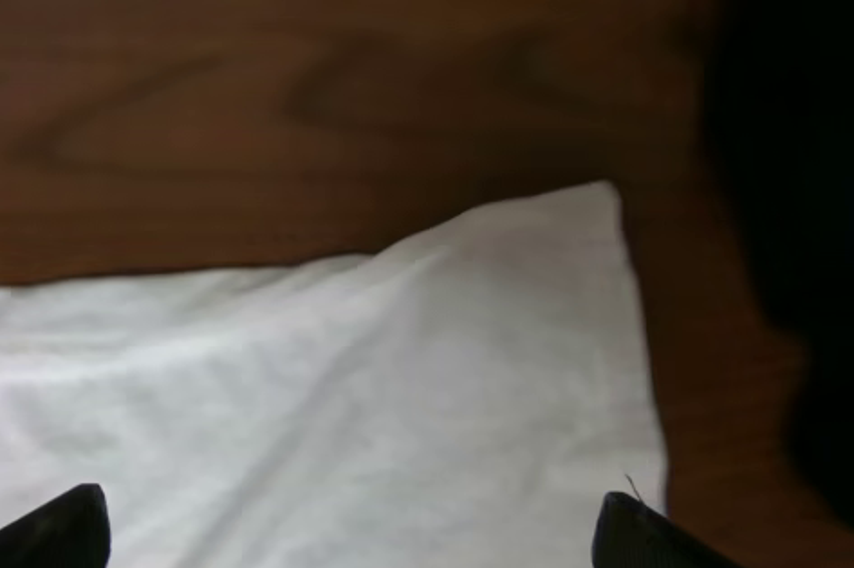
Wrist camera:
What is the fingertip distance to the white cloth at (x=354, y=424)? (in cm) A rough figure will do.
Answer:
15 cm
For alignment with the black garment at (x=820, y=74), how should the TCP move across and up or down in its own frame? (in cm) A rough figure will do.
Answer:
right 17 cm, then up 7 cm
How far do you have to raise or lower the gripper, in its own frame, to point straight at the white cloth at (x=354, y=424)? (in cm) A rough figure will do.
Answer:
down 7 cm
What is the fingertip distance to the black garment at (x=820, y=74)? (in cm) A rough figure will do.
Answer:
24 cm
